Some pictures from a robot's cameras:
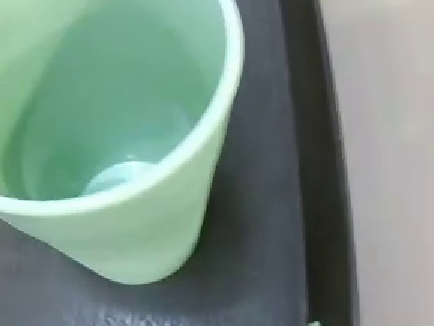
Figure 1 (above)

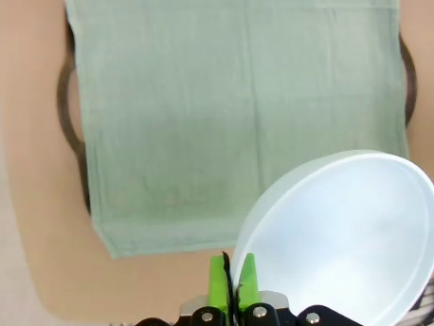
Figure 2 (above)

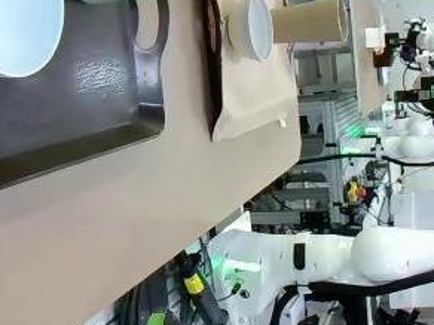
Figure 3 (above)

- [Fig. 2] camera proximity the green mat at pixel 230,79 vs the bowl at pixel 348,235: the bowl
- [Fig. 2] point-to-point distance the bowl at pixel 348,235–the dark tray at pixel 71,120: 32.0 cm
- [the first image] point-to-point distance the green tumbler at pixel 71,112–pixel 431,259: 19.4 cm
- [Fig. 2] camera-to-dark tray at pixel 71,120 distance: 36.7 cm
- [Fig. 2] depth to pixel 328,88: 40.1 cm
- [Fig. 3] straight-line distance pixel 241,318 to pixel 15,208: 84.4 cm
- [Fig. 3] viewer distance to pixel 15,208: 47.9 cm
